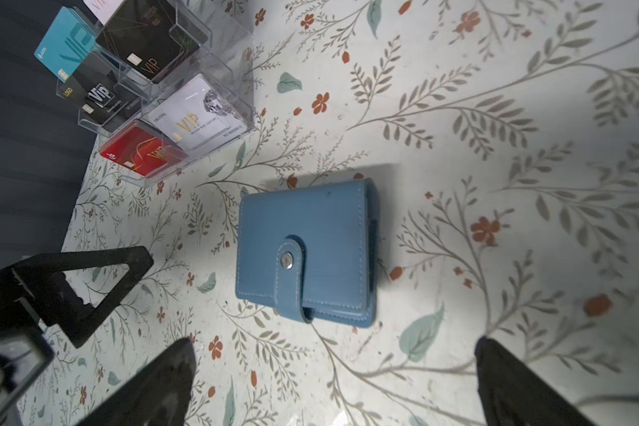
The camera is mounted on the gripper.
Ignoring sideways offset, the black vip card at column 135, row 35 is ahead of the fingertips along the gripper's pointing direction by 21.3 centimetres.
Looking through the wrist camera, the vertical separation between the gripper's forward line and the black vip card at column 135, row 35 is 8.9 centimetres up.
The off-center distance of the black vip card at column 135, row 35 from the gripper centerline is 16.8 centimetres left.
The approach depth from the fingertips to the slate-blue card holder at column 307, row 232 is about 8.4 centimetres.
